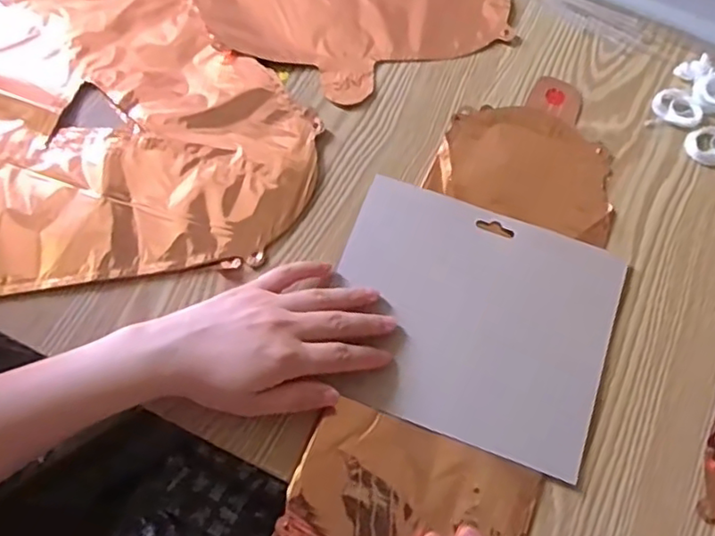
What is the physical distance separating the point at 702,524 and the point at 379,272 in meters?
0.261

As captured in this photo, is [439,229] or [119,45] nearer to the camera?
[439,229]

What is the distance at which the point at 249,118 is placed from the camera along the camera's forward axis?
0.487 m

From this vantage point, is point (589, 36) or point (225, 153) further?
point (589, 36)

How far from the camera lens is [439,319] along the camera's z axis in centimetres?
43.5

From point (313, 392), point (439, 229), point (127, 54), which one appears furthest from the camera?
point (127, 54)

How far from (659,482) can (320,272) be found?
0.259 metres

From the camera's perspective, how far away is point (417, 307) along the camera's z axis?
436mm

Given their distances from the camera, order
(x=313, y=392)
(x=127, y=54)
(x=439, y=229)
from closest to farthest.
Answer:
1. (x=313, y=392)
2. (x=439, y=229)
3. (x=127, y=54)

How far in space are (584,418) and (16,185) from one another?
1.418 ft

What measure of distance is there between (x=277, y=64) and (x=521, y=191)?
22.0 centimetres

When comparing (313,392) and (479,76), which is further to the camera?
(479,76)

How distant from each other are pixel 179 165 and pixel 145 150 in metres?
0.030

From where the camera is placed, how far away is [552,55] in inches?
20.49

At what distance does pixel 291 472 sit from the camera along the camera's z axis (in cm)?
39.8

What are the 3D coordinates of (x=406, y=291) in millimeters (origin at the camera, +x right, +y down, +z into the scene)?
(35, 17, 441)

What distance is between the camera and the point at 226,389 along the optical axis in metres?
0.371

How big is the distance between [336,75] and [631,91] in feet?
0.783

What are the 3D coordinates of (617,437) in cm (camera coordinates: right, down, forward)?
(17.0, 11.1, 41.3)

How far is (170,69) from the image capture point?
50.2cm

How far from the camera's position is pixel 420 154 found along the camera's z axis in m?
0.483

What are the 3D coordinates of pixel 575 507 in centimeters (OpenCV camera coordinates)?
(13.8, 15.1, 39.7)

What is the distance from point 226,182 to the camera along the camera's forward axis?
1.526 ft
